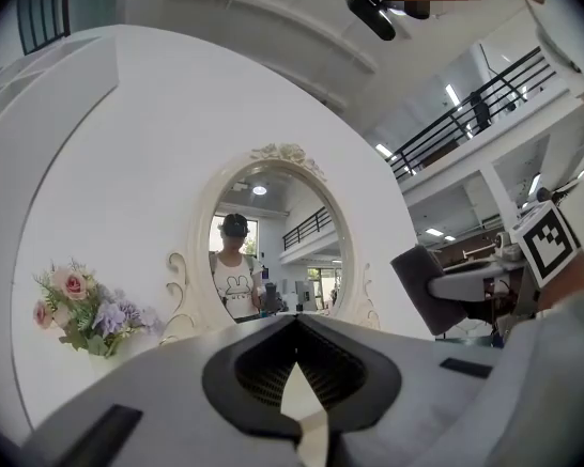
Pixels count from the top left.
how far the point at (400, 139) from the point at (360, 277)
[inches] about 225.0 inches
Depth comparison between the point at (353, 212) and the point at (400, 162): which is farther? the point at (400, 162)
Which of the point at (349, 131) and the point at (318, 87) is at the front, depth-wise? the point at (349, 131)
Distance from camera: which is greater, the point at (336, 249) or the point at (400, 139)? the point at (400, 139)
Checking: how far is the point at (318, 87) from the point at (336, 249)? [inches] about 203.5 inches
